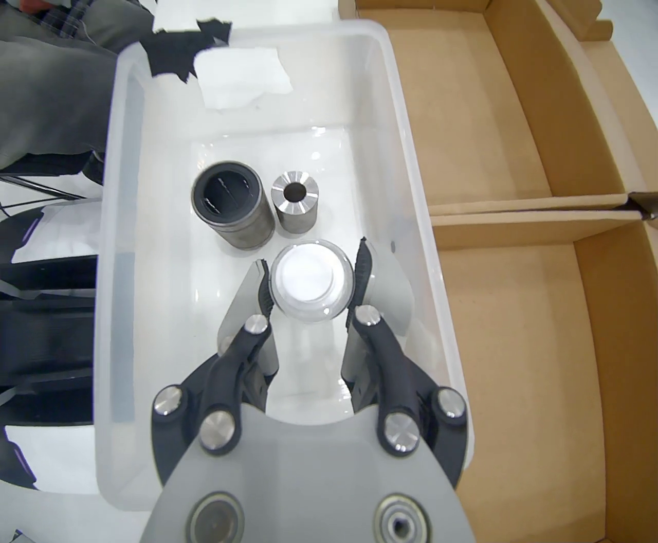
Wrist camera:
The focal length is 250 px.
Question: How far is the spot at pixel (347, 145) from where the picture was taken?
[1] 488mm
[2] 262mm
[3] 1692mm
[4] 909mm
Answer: 2

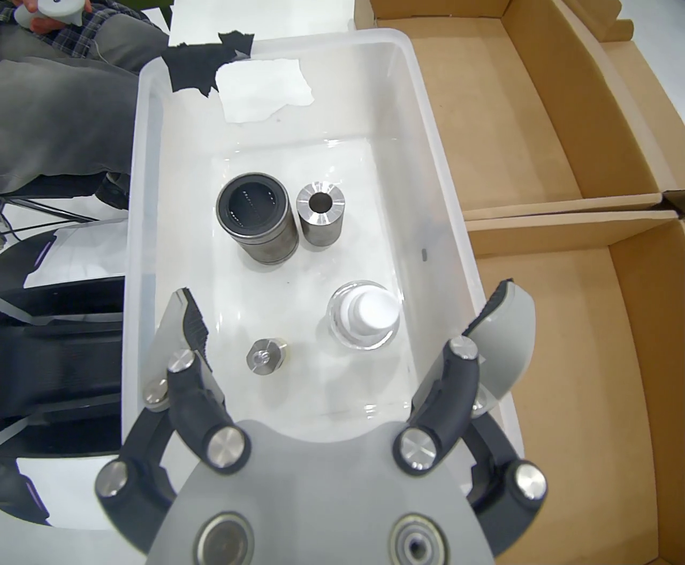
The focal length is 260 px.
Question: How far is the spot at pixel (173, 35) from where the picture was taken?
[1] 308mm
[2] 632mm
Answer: 1

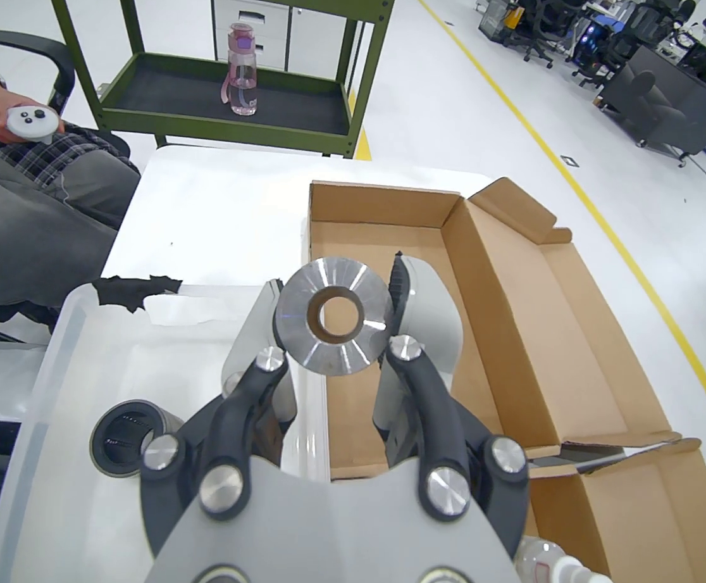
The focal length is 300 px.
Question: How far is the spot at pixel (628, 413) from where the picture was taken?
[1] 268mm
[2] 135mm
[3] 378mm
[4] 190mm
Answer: 3

